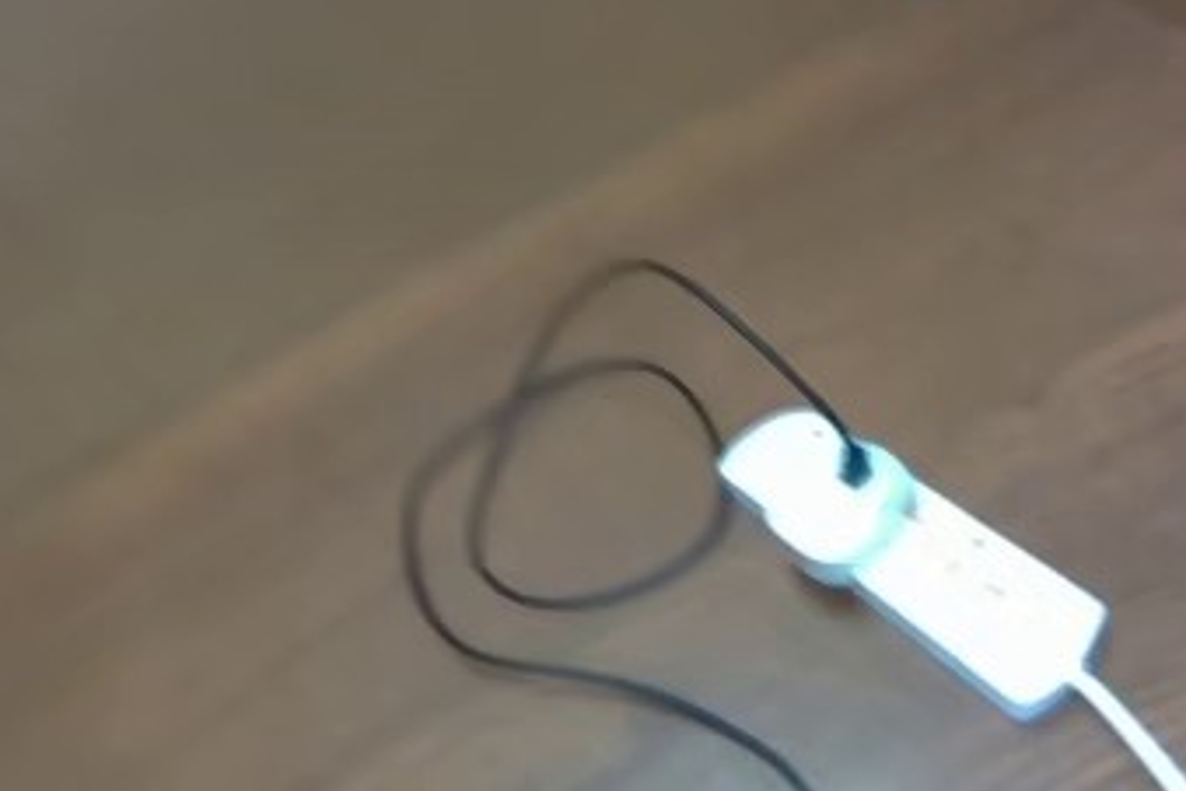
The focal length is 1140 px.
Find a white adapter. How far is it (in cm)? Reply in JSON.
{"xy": [1005, 621], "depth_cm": 52.5}
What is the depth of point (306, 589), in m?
0.73
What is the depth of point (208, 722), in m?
0.69
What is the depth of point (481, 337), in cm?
81.2
